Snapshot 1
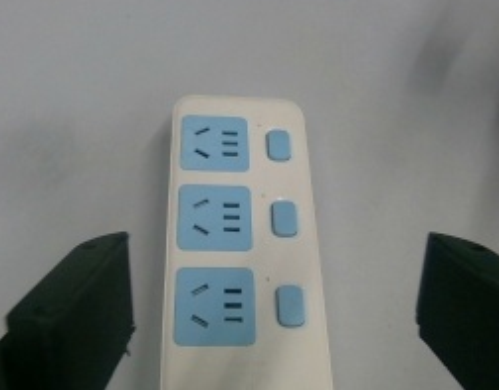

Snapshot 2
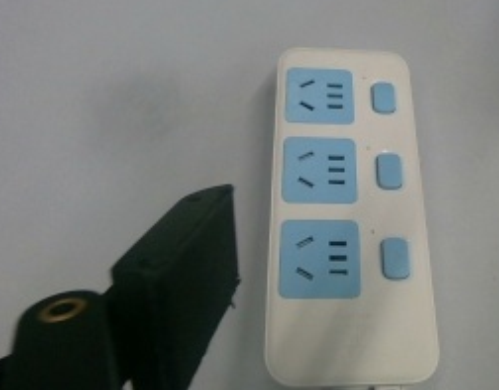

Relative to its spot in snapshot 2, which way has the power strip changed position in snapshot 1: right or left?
Left.
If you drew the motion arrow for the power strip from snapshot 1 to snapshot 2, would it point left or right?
Right.
